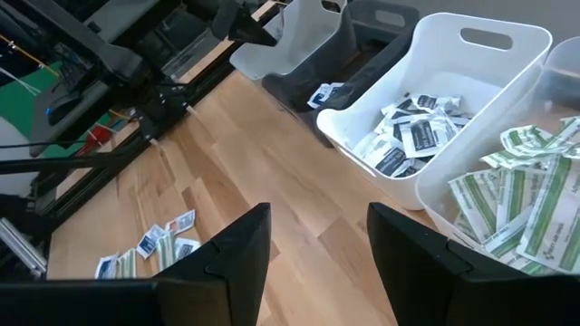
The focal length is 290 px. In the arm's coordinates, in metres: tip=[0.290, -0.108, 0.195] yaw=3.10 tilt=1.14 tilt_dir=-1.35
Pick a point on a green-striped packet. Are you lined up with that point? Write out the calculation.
Green-striped packet: pixel (548, 245)
Where the gripper would land if it went straight down: (426, 322)
Offset right in the picture ~ 0.099 m
Offset up in the picture ~ 0.032 m
Picture right, in the arm's axes = (cos(yaw), sin(yaw)) = (cos(3.10), sin(3.10)) = (-0.999, 0.042)
Picture up, in the arm's axes = (-sin(yaw), cos(yaw)) = (-0.042, -0.999)
Move = offset right * picture right + offset up * picture up = 0.099 * (-0.999, 0.042) + 0.032 * (-0.042, -0.999) = (-0.100, -0.028) m
New position = tip + move = (0.290, -0.108) + (-0.100, -0.028) = (0.190, -0.136) m
Distance to move = sqrt((-0.100)**2 + (-0.028)**2) = 0.104 m
Lined up (within 0.02 m)? 0.104 >= 0.02, so no
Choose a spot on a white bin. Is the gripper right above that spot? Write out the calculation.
White bin: pixel (449, 66)
Where the gripper would land if it went straight down: (426, 322)
Offset right in the picture ~ 0.108 m
Offset up in the picture ~ 0.271 m
Picture right, in the arm's axes = (cos(yaw), sin(yaw)) = (cos(3.10), sin(3.10)) = (-0.999, 0.042)
Picture up, in the arm's axes = (-sin(yaw), cos(yaw)) = (-0.042, -0.999)
Move = offset right * picture right + offset up * picture up = 0.108 * (-0.999, 0.042) + 0.271 * (-0.042, -0.999) = (-0.119, -0.266) m
New position = tip + move = (0.290, -0.108) + (-0.119, -0.266) = (0.171, -0.374) m
Distance to move = sqrt((-0.119)**2 + (-0.266)**2) = 0.291 m
Lined up (within 0.02 m)? 0.291 >= 0.02, so no
